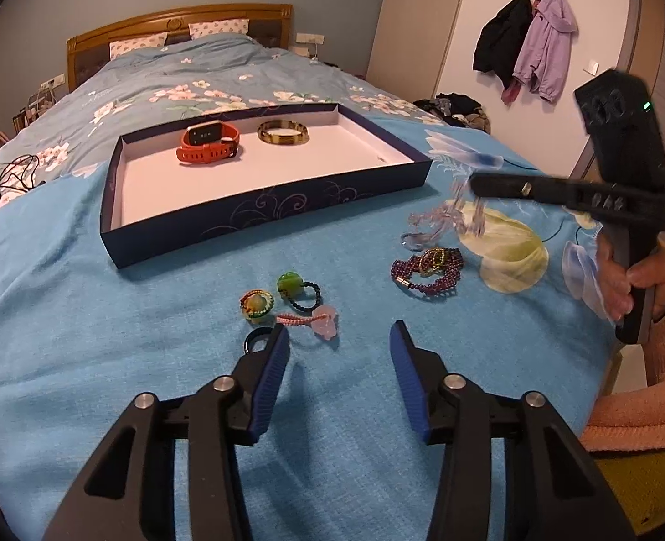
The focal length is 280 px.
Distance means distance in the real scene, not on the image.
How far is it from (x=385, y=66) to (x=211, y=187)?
256.2cm

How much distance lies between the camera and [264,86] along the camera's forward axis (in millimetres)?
831

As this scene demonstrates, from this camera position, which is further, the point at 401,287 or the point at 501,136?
the point at 501,136

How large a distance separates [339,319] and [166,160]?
24.5 cm

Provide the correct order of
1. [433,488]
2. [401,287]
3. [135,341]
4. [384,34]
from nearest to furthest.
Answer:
1. [433,488]
2. [135,341]
3. [401,287]
4. [384,34]

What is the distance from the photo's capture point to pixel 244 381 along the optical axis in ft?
0.269

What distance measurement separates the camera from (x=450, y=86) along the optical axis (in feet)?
5.130

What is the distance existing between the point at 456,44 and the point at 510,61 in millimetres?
572

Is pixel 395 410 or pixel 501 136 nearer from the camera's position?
pixel 395 410

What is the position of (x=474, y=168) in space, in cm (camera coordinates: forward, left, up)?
(35.3, -20.7, 14.7)

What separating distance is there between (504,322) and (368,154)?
23.7 centimetres

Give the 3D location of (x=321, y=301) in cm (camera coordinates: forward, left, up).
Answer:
(16.6, 0.6, -1.8)

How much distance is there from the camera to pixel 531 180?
5.45 inches

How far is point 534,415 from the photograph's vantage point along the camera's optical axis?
56 millimetres

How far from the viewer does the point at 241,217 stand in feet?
0.610

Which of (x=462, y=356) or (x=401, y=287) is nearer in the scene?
(x=462, y=356)

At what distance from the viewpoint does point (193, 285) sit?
15.7 centimetres

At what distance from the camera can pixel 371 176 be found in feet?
0.750

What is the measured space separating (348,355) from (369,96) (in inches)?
40.01

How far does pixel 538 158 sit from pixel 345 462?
70.15 inches

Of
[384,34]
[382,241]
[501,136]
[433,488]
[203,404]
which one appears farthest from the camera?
[384,34]

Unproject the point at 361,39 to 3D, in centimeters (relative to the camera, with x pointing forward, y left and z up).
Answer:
(193.5, -25.2, 212.8)

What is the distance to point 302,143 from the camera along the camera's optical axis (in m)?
0.305
